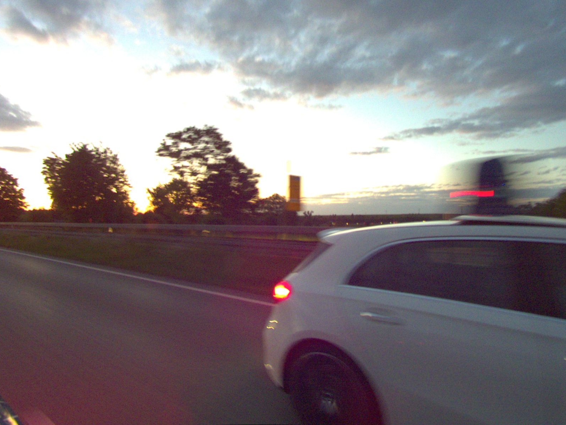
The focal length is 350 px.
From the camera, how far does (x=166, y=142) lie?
32869 millimetres

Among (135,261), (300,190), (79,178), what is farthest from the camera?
(79,178)

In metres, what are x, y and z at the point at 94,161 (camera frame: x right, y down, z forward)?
(-24.63, -6.49, 44.74)

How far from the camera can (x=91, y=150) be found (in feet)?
145

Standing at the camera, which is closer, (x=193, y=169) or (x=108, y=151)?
(x=193, y=169)

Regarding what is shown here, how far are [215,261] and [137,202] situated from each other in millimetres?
39168

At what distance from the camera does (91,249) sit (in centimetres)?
1303

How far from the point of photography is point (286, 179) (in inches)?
956

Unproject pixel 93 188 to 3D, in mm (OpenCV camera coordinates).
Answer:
(-22322, -2762, 40182)

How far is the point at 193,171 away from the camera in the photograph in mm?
31371

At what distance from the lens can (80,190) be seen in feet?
134

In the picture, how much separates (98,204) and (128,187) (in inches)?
194

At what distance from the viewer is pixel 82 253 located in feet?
43.1

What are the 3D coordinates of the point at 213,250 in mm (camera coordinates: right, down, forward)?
(-2170, 1136, 10819)

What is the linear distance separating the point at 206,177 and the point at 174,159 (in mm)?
4320

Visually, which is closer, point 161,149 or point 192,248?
point 192,248

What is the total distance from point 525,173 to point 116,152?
4709 centimetres

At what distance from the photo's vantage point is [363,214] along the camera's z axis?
3.16 m

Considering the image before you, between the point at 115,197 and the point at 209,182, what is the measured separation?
20064 millimetres

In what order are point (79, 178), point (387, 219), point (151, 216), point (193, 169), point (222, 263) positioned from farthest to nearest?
1. point (151, 216)
2. point (79, 178)
3. point (193, 169)
4. point (222, 263)
5. point (387, 219)

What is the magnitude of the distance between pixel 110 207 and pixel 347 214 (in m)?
46.5

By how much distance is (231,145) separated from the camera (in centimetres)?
3446

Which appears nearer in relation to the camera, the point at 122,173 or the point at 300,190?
the point at 300,190
